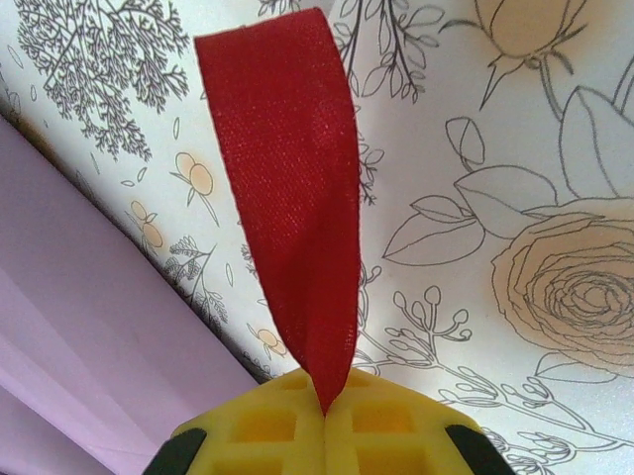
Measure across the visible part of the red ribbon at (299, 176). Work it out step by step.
True size ≈ 5.7 cm
Opposite edges: (259, 24), (349, 366)
Apparent size = √((349 − 259)² + (366 − 24)²) = 354 px
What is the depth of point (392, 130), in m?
0.078
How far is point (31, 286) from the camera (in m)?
0.125
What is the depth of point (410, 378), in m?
0.118
